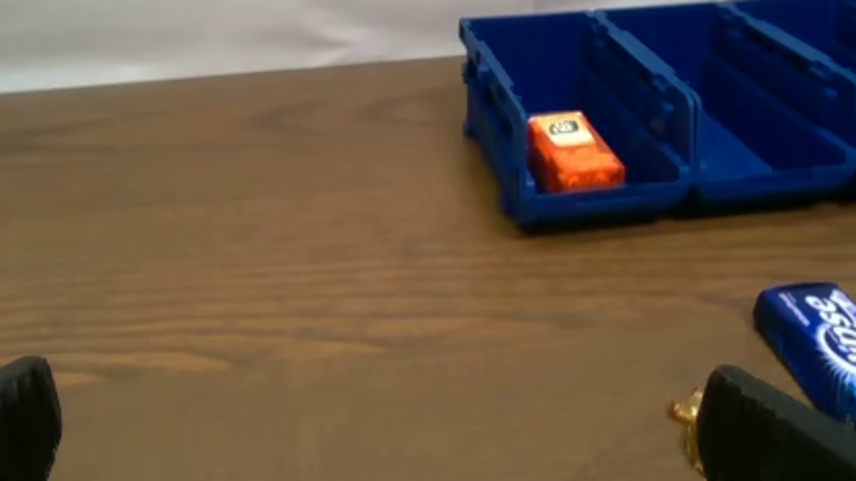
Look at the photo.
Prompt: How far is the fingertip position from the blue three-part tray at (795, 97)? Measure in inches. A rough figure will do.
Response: about 17 inches

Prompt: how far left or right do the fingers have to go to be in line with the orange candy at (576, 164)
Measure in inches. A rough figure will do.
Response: right 4 inches

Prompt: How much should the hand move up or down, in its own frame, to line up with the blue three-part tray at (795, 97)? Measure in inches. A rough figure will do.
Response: down 3 inches

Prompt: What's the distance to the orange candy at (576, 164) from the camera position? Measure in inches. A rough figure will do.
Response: about 15 inches

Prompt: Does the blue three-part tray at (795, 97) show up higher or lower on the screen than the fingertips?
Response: higher

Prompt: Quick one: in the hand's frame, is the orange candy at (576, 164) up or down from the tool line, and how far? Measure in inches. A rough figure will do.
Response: down 4 inches

